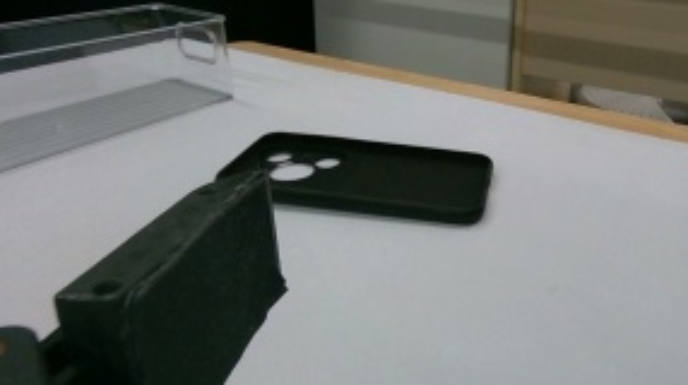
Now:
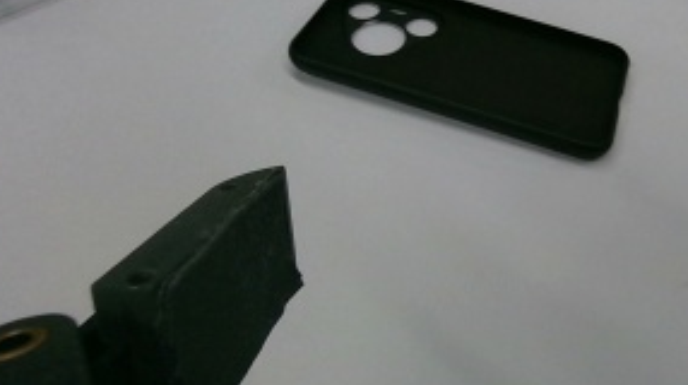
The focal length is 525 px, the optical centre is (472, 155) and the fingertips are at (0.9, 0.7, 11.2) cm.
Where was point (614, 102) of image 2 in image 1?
[483, 187]
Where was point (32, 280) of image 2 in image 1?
out of view
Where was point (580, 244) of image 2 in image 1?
[467, 275]
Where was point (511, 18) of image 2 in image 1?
[397, 147]
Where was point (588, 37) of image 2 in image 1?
[458, 152]
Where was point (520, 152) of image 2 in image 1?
[412, 225]
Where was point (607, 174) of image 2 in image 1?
[483, 232]
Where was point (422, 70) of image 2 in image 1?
[328, 185]
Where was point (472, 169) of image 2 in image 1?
[374, 239]
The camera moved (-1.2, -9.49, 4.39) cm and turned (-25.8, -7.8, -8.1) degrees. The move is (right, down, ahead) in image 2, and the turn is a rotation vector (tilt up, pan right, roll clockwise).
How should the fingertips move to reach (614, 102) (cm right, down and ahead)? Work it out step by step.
In image 1: (483, 187)
Lens distortion: small
Corrected for the turn = (483, 187) rotated by (25.8, 7.8, 8.1) degrees = (573, -54)
Parallax in y = -54 − 102 = -156 px
Pixels from centre = -54 − 155 = -209 px
Depth = (focal length × move down − pixels from centre × move ahead) ÷ parallax = (525 × (-9.49) − (-209) × 4.39) ÷ (-156) = (-4982.25 − (-917.51)) ÷ (-156) = -4064.74 ÷ (-156) = 26.1 cm
Right of the camera = (x − centre x) × depth ÷ focal length = (614 − 472) × 26.1 ÷ 525 = 7.1 cm
Down from the camera = (y − centre y) × depth ÷ focal length = (102 − 155) × 26.1 ÷ 525 = -2.6 cm
Offset = (right, down, depth) − fingertips = (7.1, -2.6, 26.1) − (0.9, 0.7, 11.2) = (6.2, -3.3, 14.9) cm
Would the fingertips close on that exact spot? no
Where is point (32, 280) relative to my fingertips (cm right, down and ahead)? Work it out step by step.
In image 1: out of view, so can't triangulate
Depth ≈ 19.2 cm
Right of the camera ≈ -16.3 cm
Down from the camera ≈ 4.6 cm
Offset = (right, down, depth) − fingertips = (-16.3, 4.6, 19.2) − (0.9, 0.7, 11.2) = (-17.2, 3.9, 8.0) cm
Would the fingertips close on that exact spot? no
